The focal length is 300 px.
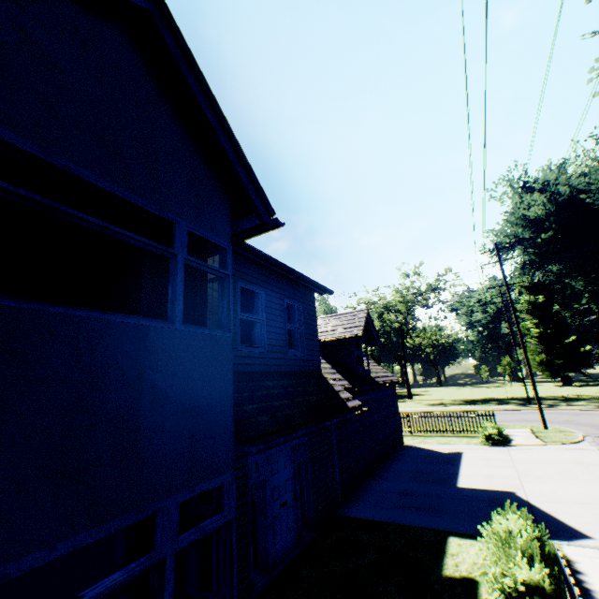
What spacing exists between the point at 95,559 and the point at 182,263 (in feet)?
26.5

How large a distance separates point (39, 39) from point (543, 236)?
175 ft

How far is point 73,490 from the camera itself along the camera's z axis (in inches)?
103

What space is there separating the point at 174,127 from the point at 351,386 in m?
9.62

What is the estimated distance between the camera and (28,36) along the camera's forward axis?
3029mm

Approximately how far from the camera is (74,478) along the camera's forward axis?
2641 millimetres

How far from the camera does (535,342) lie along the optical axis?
186ft

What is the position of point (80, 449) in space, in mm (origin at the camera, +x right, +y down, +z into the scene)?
(-1991, 1363, 2717)

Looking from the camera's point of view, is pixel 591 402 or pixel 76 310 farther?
pixel 591 402

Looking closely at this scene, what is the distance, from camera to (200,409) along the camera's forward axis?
3959 mm

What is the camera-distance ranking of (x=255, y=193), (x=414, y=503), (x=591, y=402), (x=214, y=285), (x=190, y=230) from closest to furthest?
(x=190, y=230) < (x=255, y=193) < (x=214, y=285) < (x=414, y=503) < (x=591, y=402)

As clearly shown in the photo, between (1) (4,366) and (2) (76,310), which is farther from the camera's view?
(2) (76,310)

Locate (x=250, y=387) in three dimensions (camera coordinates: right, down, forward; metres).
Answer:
(-0.99, 1.78, 6.04)

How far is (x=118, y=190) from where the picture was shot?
3.54m

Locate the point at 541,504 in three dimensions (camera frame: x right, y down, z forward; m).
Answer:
(6.68, 5.65, 8.27)

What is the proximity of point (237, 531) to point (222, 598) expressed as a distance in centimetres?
179

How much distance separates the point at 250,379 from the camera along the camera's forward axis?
6410mm

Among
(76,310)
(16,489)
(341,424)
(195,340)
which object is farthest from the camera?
(341,424)

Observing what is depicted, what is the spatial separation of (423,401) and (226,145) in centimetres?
4511

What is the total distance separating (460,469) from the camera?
11766 millimetres

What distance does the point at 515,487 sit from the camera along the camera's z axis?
31.5ft

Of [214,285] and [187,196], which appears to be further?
[214,285]

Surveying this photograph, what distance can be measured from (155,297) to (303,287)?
609 centimetres
